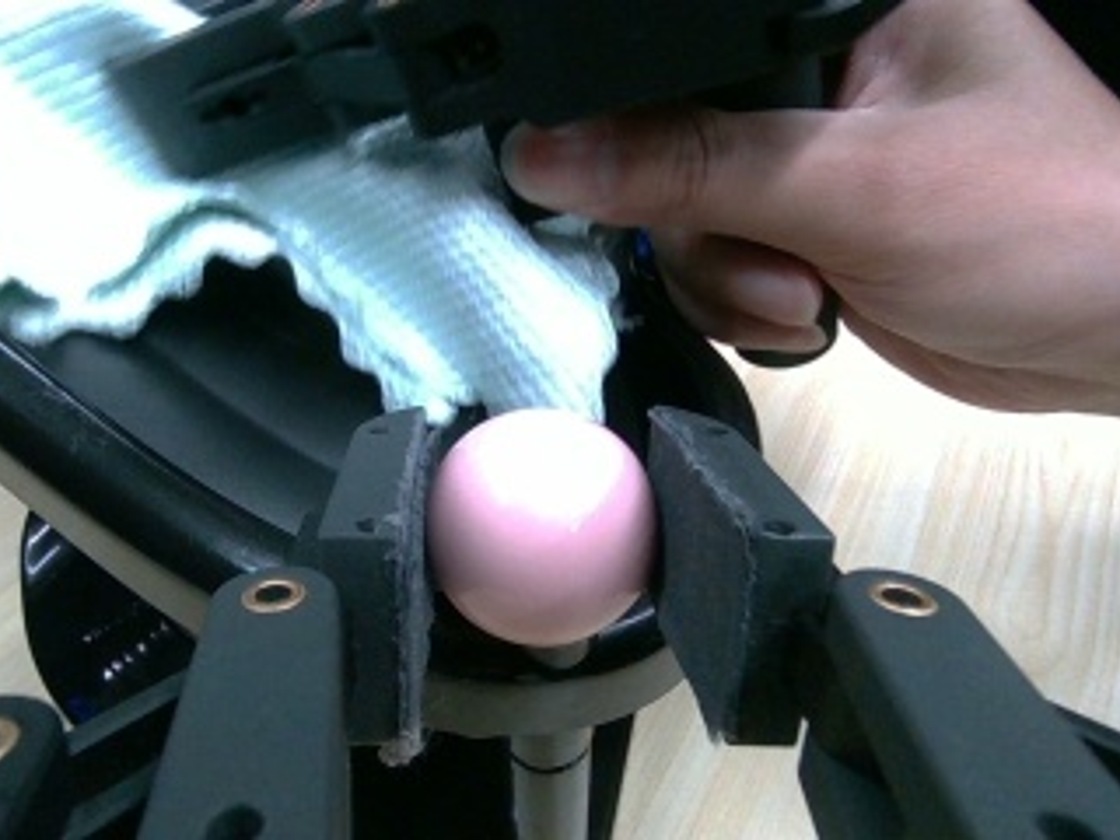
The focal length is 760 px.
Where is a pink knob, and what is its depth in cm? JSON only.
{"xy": [540, 523], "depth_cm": 8.0}
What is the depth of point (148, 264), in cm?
13.7
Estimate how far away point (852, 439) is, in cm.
30.4
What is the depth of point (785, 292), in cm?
13.6
